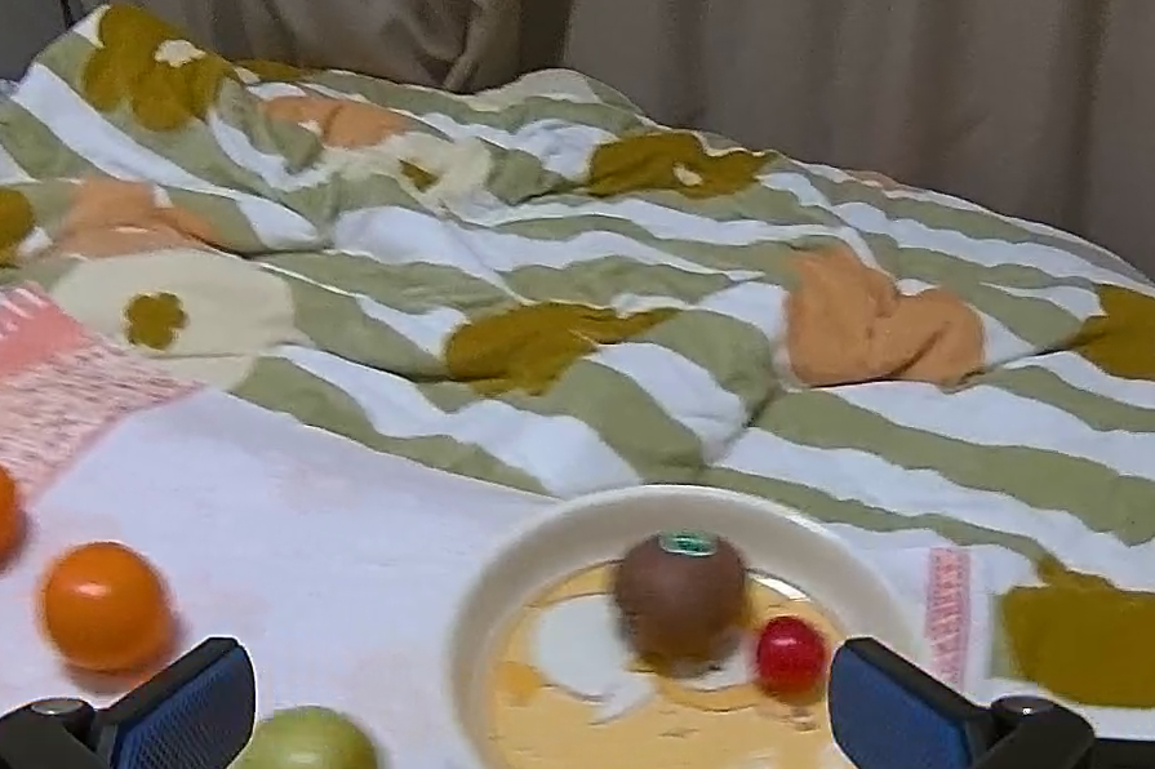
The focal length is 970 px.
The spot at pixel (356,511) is 0 mm above the table.
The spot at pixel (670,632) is 25 mm above the table.
